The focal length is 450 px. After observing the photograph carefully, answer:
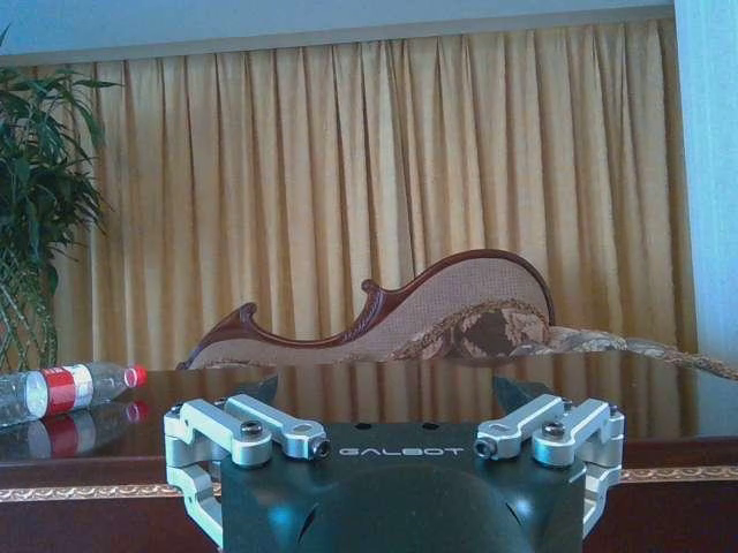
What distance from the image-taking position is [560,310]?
96.50 inches

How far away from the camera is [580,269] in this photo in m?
2.471

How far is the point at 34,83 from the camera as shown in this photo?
76.66 inches

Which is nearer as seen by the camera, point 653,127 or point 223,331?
point 223,331

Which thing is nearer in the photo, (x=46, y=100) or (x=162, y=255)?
(x=46, y=100)

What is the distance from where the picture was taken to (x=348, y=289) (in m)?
2.513

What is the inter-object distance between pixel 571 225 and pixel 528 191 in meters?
0.297

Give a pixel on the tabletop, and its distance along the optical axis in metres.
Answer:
[645, 399], 0.533 metres

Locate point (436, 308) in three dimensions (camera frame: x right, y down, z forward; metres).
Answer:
(0.308, 0.122, 1.921)

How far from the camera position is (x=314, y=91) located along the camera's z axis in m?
2.540

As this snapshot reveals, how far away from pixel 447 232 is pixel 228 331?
51.17 inches

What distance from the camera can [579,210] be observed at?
8.145 ft

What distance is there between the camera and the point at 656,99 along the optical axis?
246.3cm

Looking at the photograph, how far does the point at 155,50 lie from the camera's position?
8.112ft

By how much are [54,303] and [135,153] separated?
966 mm

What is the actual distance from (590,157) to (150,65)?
2548 millimetres

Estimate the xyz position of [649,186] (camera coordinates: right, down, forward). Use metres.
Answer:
(1.573, -0.515, 2.463)
